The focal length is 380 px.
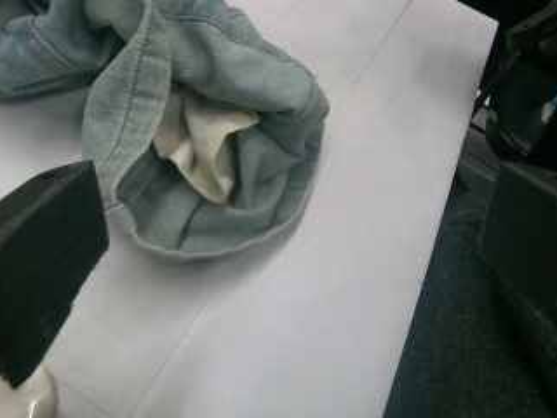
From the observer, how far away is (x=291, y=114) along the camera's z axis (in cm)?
19.9

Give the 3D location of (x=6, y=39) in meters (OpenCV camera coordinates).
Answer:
(-0.137, -0.086, 0.186)

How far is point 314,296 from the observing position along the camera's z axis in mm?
217

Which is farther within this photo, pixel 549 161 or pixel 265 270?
pixel 549 161

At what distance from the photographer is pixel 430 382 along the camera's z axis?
0.215 meters

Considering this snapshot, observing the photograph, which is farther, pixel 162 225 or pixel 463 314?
pixel 463 314

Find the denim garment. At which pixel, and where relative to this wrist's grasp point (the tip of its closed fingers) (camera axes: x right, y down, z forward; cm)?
(206, 122), offset (-4.4, -4.5, 10.7)

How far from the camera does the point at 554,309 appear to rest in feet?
0.236

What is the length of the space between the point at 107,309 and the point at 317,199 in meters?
0.143

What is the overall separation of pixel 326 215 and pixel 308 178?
0.027m

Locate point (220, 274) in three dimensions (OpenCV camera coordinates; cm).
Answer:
(-3.2, 3.6, 20.9)

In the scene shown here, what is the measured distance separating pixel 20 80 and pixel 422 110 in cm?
30.2

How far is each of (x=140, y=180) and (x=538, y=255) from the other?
0.632ft

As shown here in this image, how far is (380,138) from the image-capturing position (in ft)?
1.001

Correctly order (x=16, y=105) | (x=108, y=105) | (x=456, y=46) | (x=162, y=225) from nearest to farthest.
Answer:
(x=108, y=105) < (x=162, y=225) < (x=16, y=105) < (x=456, y=46)

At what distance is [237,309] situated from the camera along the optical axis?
20.2 centimetres

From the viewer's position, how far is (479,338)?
227 millimetres

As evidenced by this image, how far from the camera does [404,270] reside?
0.244 metres
